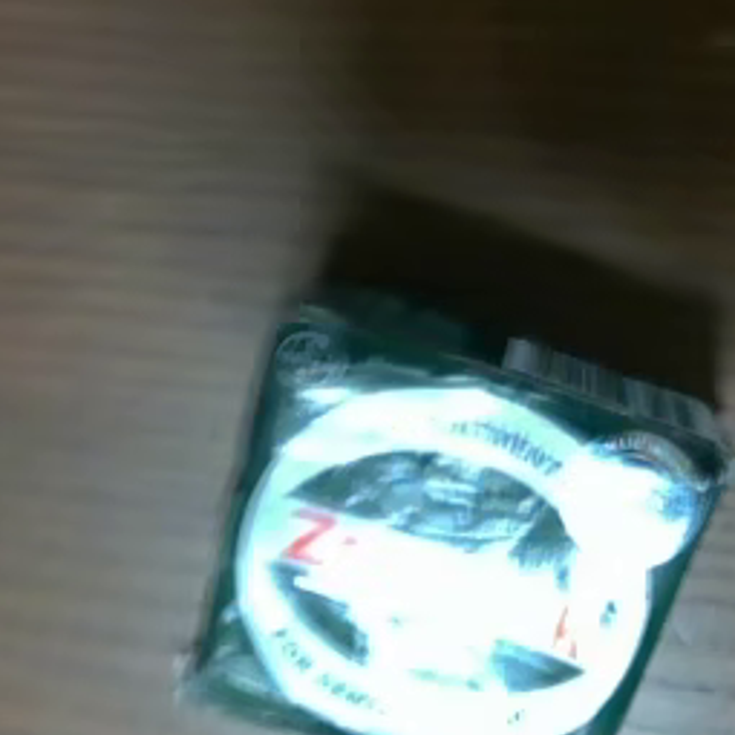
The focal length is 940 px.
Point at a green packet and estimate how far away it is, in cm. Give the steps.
Position in the image: (479, 482)
Edges: (237, 477), (663, 621)
Size in pixels = √((663 − 237)² + (621 − 477)²) = 450 px
Physical size ≈ 5.9 cm
Distance from the camera = focal length × physical size ÷ size in pixels = 940 × 5.9 ÷ 450 = 12.3 cm
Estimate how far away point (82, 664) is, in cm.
16.6
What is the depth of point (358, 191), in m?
0.135
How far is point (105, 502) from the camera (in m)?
0.156
